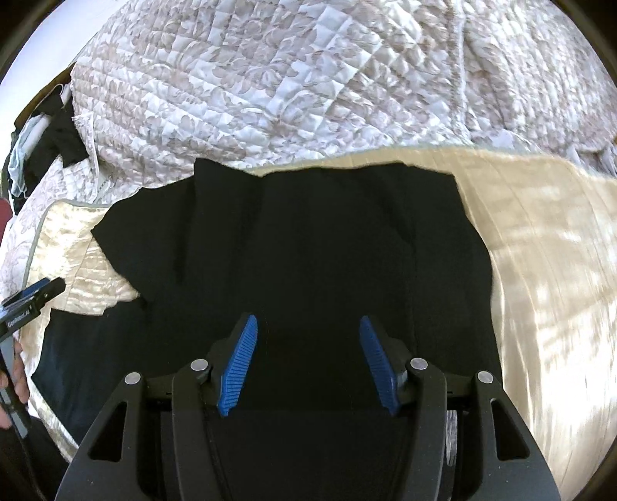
Looking through the camera, the spot at 267,289 is about 181 millimetres away.
Seen from the camera, the spot at 476,240 lies at a depth of 162 millimetres.
Of the spot at 303,63 and the spot at 463,296, the more remote from the camera is the spot at 303,63.
The depth of the spot at 393,215 is 190 millimetres.
The range from the camera to the spot at 139,256 is 243 millimetres.
The range from the camera to the spot at 142,175 is 433 millimetres.
